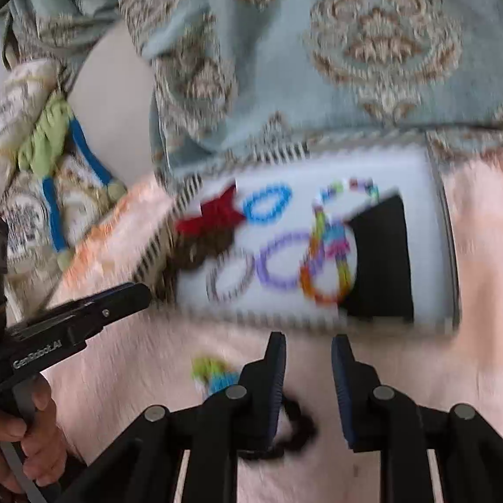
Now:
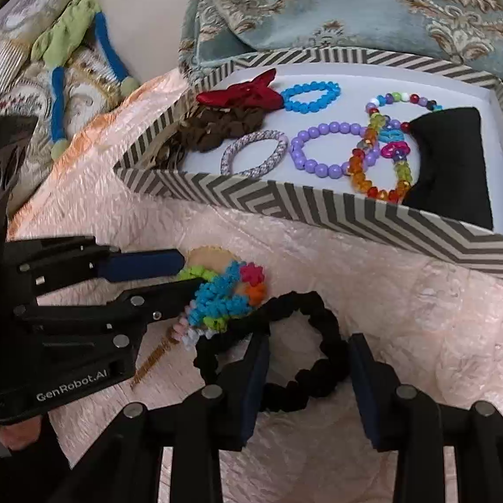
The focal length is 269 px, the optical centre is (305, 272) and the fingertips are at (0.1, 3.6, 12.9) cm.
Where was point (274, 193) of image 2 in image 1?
[250, 315]
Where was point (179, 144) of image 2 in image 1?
[171, 273]
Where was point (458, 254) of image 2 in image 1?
[390, 339]
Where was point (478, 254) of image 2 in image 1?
[406, 335]
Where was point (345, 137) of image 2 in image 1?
[297, 245]
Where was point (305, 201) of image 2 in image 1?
[272, 320]
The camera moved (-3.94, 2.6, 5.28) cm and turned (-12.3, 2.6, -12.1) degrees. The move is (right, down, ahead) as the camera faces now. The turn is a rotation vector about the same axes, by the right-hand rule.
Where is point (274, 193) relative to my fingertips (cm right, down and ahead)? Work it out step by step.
Match in image 1: (250, 315)
Lens distortion: too large to triangulate
Estimated depth ≈ 13.8 cm
Right of the camera = (x − centre x) × depth ÷ focal length = (274 − 305) × 13.8 ÷ 269 = -1.6 cm
Down from the camera = (y − centre y) × depth ÷ focal length = (193 − 272) × 13.8 ÷ 269 = -4.1 cm
Offset = (right, down, depth) − fingertips = (-1.6, -4.1, 13.8) − (0.1, 3.6, 12.9) = (-1.7, -7.7, 0.9) cm
Between the fingers? no
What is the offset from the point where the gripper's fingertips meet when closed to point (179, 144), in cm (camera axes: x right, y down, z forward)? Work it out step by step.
Match in image 1: (171, 273)
Lens distortion: too large to triangulate
Estimated depth ≈ 20.5 cm
Right of the camera ≈ -11.4 cm
Down from the camera ≈ -11.6 cm
Offset = (right, down, depth) − fingertips = (-11.4, -11.6, 20.5) − (0.1, 3.6, 12.9) = (-11.5, -15.2, 7.6) cm
Between the fingers? no
